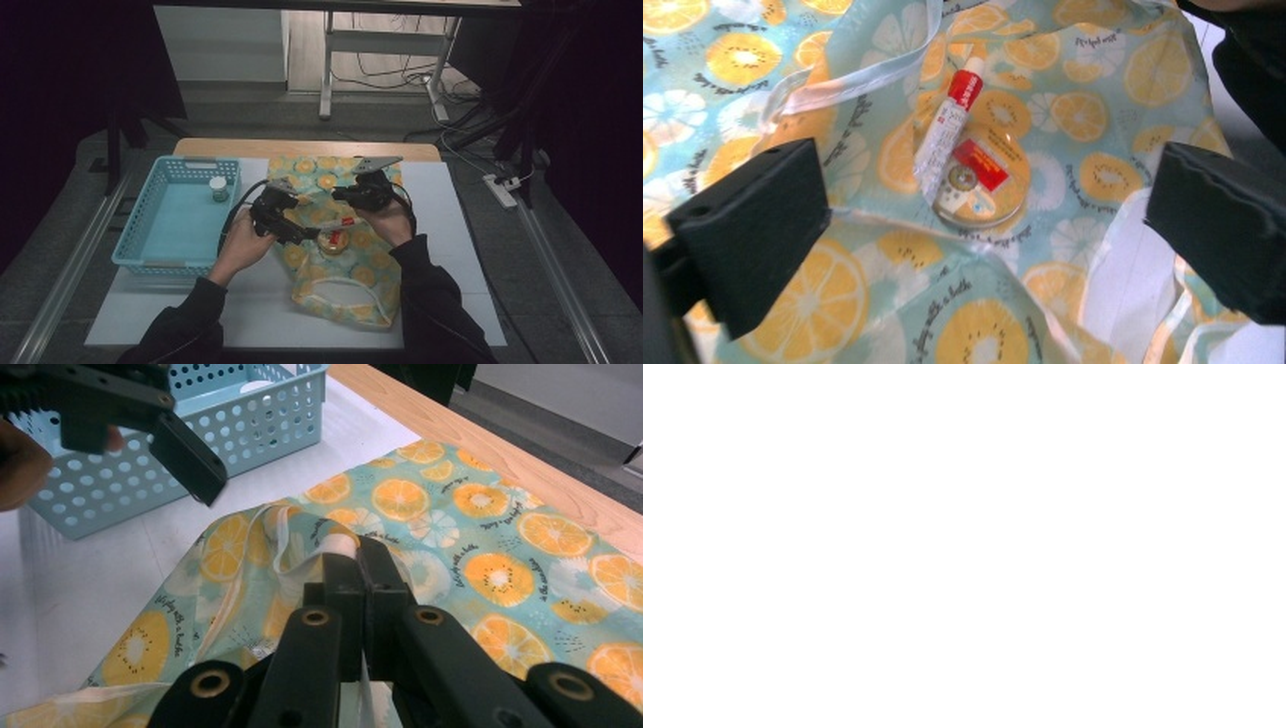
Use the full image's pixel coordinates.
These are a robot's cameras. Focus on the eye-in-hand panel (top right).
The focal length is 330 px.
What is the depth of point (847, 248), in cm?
14.3
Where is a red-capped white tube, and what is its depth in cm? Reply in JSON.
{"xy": [945, 130], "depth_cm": 19.5}
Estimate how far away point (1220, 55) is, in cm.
24.9
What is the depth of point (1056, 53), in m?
0.289
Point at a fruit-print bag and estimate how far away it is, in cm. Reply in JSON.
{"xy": [1066, 114], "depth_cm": 26.8}
